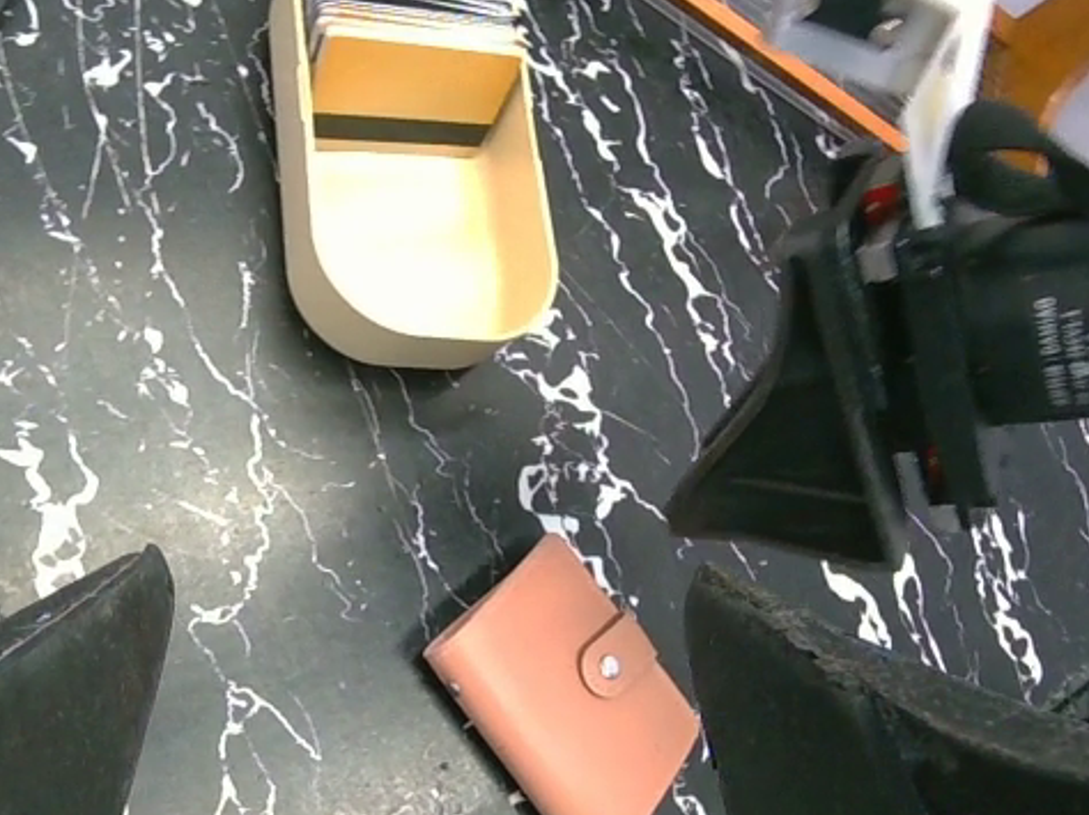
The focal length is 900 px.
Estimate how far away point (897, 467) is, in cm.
24.9
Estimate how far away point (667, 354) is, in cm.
43.2
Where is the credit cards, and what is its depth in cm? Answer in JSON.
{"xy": [412, 8], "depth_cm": 34.2}
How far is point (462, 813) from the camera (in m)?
0.331
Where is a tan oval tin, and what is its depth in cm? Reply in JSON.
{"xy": [412, 226], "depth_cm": 38.1}
